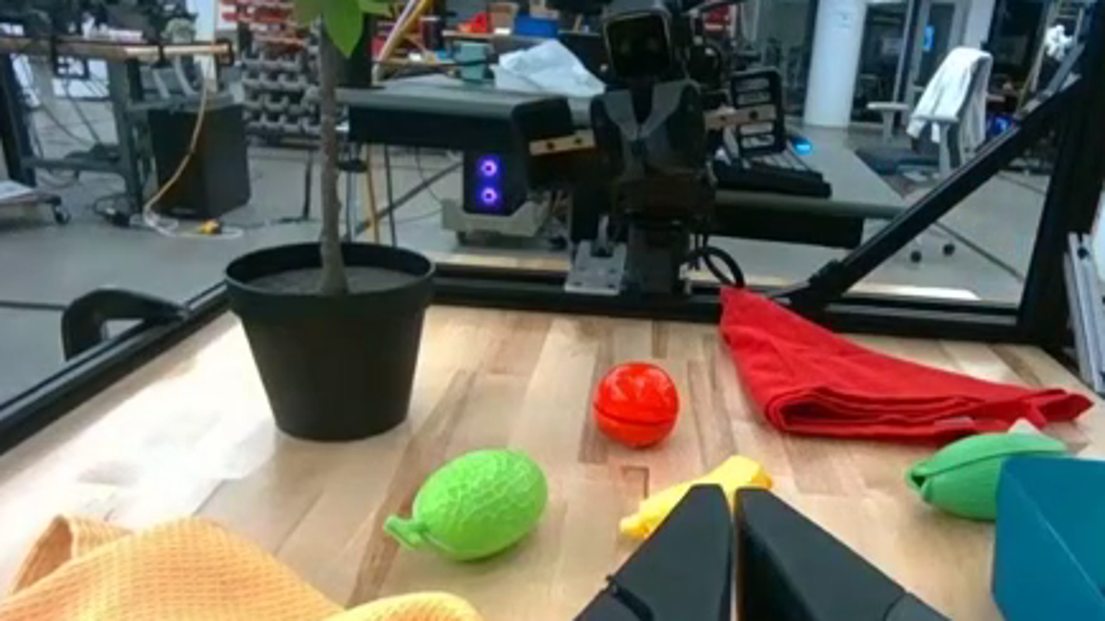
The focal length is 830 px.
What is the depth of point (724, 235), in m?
1.039
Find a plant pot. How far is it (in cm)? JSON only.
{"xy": [334, 342], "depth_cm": 47.5}
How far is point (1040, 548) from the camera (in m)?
0.357
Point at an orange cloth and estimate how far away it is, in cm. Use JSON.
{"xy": [148, 612], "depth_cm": 30.9}
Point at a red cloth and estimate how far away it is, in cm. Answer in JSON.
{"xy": [833, 390], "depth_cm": 57.9}
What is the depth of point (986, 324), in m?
0.778
